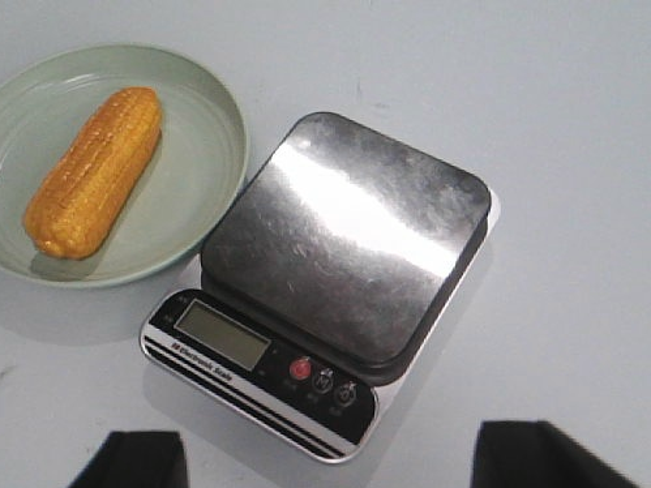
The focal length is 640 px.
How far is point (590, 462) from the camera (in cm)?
10.1
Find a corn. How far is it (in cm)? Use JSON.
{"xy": [78, 201], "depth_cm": 38.6}
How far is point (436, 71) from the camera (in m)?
0.486
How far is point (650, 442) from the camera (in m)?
0.359
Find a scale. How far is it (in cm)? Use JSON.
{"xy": [308, 303], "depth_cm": 36.0}
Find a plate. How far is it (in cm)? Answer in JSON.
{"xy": [24, 127], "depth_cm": 45.9}
